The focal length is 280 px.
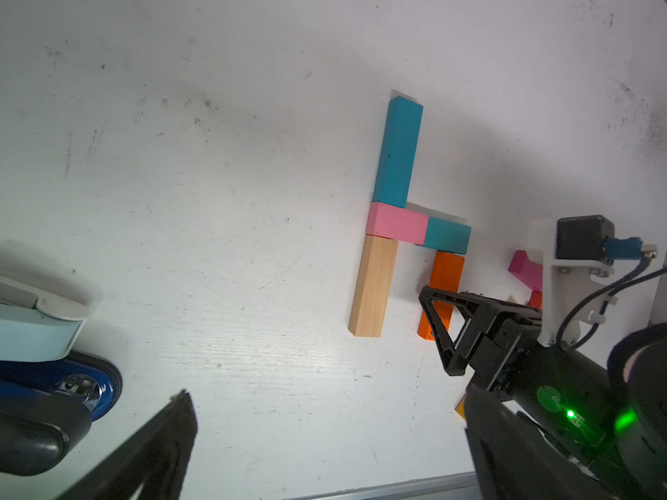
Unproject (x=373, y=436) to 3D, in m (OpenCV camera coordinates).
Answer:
(0.043, 0.187, 0.302)

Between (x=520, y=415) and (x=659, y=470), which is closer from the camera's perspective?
(x=659, y=470)

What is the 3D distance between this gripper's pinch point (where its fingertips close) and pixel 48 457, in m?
0.162

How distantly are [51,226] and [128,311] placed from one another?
6.8 centimetres

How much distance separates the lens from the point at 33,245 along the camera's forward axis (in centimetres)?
17.7

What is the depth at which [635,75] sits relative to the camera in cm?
41.7

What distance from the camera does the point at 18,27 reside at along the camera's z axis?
0.530ft

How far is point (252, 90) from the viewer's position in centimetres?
21.3

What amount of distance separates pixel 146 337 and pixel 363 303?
0.175 metres

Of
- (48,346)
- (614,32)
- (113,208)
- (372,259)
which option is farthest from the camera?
(614,32)

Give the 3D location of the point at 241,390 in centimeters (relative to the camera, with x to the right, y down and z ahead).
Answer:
(-7.8, 11.1, 24.0)

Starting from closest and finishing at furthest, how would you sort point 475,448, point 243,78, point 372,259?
point 475,448 < point 243,78 < point 372,259

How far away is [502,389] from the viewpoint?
0.217 m

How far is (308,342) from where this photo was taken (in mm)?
258

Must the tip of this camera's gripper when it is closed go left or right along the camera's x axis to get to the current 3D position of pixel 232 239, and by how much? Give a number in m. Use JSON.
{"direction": "left", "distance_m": 0.080}

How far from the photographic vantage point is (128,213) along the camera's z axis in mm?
193

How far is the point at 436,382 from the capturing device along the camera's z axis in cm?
32.9

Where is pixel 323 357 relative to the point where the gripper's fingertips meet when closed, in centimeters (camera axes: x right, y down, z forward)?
(-1.0, 4.6, 17.1)

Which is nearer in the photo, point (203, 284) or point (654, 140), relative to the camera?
point (203, 284)

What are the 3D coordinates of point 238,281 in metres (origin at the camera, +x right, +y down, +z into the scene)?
(-0.077, 0.024, 0.227)

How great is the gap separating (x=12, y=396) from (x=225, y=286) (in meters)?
0.120

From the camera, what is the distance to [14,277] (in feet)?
0.574

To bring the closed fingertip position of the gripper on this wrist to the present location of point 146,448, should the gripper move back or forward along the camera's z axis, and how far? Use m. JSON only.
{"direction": "back", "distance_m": 0.023}

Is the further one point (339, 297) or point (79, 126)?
point (339, 297)

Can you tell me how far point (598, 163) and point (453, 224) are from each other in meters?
0.303

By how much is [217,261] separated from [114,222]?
7.0 cm

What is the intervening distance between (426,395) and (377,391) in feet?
0.234
